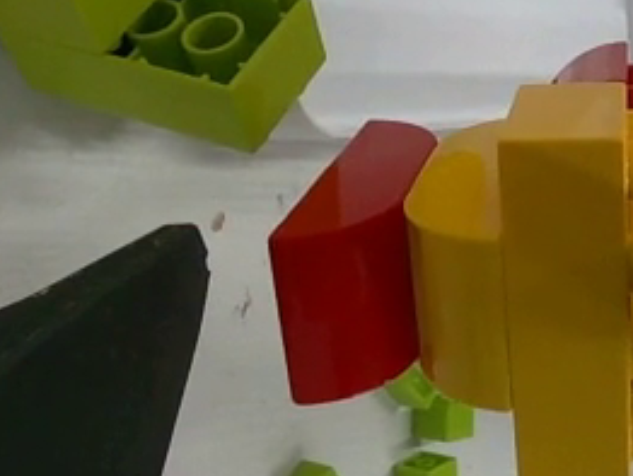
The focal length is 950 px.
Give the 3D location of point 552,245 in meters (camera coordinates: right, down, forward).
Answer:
(0.036, 0.001, 0.142)

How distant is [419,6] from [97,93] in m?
0.154

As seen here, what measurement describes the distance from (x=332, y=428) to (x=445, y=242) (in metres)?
0.175

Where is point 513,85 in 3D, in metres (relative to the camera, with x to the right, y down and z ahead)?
(0.080, -0.062, 0.376)

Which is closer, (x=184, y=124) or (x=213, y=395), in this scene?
(x=184, y=124)

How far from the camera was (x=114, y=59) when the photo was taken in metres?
0.202

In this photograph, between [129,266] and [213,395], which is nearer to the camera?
[129,266]

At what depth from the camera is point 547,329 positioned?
14.8cm

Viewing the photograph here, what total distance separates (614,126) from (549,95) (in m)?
0.019

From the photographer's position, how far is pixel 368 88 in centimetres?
31.8

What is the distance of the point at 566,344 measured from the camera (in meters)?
0.148

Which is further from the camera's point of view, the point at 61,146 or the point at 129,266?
the point at 61,146

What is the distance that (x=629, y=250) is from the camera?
0.467ft

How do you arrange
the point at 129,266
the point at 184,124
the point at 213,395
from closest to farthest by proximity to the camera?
1. the point at 129,266
2. the point at 184,124
3. the point at 213,395

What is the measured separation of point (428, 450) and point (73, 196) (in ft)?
0.546

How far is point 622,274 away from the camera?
0.462 ft

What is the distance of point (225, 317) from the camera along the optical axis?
0.929ft

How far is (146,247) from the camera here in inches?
5.47

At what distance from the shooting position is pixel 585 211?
13.9cm

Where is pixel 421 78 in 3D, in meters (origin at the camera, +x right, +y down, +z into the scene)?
(0.038, -0.057, 0.337)

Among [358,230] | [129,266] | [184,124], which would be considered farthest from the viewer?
[184,124]

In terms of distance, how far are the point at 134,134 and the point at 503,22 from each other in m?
0.176

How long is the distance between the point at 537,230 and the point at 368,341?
0.119 feet
